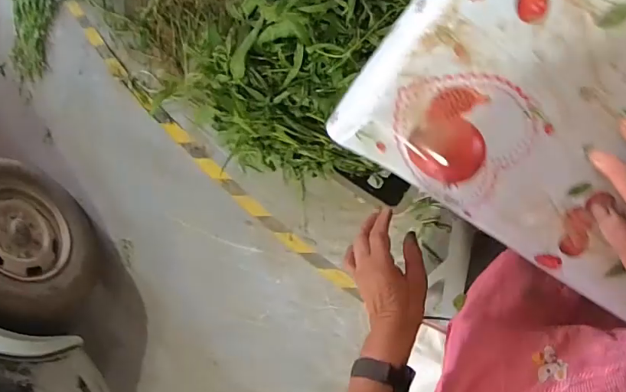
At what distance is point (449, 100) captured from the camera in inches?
13.17

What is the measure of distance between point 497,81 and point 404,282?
25.2 centimetres

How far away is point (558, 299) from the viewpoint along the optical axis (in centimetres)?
56.2

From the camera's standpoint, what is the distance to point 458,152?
346mm

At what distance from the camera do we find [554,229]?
0.341m

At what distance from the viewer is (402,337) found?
1.545ft

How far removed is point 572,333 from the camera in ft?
1.644

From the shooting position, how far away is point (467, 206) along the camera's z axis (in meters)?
0.364

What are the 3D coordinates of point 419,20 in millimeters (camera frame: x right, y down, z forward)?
(76, -132, 334)

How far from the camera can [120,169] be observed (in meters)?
1.475

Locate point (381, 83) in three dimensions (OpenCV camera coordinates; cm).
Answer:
(5.2, -8.7, 35.8)

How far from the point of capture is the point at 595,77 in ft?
0.950

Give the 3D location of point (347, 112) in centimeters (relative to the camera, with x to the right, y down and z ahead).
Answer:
(2.8, -6.7, 38.1)
